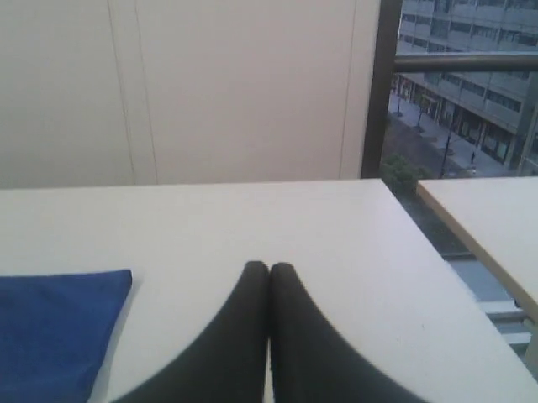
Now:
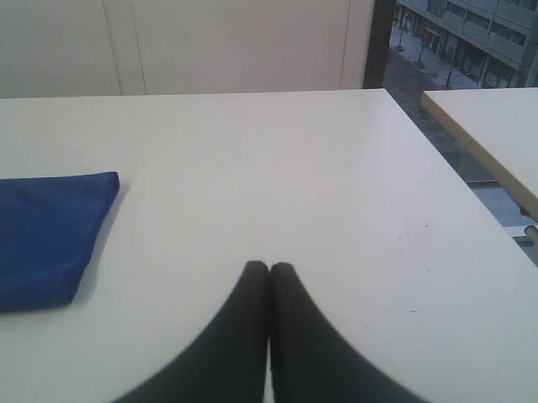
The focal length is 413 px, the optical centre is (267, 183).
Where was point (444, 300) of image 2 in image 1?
out of view
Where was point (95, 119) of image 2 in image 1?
[111, 209]
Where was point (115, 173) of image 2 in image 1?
[129, 270]
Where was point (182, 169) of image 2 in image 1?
[191, 261]
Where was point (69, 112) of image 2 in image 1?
[87, 203]
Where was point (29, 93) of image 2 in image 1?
[48, 175]
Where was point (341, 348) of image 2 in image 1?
on the gripper
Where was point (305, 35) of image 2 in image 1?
[306, 117]
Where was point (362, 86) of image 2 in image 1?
[362, 161]
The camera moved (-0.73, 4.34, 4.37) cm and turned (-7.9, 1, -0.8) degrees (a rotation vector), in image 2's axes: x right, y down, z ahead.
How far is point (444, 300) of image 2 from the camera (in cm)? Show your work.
Same point in image 1: out of view, so can't triangulate
Depth ~ 34.3 cm
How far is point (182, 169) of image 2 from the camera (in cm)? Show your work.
Same point in image 1: (191, 261)
Lens distortion: small
With the camera's turn undone = (191, 261) rotated by (7.9, -1, 0.8) degrees = (184, 202)
Parallax in y = 202 - 169 = 33 px
Pixels from centre = 202 - 183 = 19 px
Depth = (focal length * move down - pixels from centre * move ahead) / parallax = (413 * 4.34 - 19 * 4.37) / 33 = (1792.42 - 83.03) / 33 = 1709.39 / 33 = 51.8 cm
